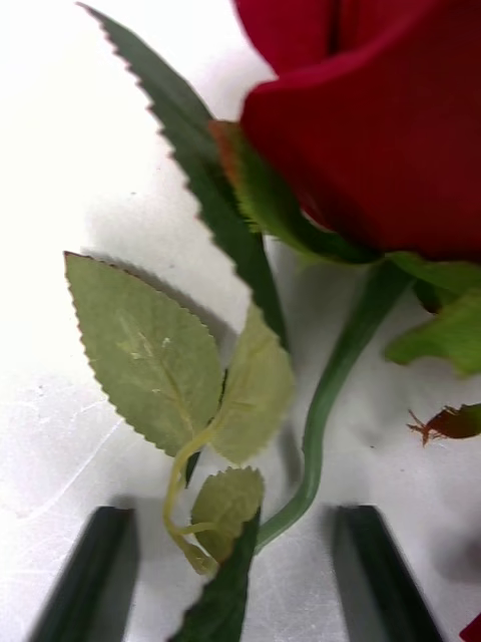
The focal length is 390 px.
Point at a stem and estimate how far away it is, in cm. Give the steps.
Position in the image: (332, 401)
Edge pixels: (271, 540), (394, 268)
Span in the image = √((394 − 271)² + (540 − 268)²) = 299 px
Real span ≈ 7.5 cm
Depth = focal length × real span / span in the image = 390 × 7.5 / 299 = 9.8 cm
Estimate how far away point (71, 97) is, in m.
0.09
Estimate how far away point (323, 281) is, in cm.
9.4
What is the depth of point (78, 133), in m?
0.09
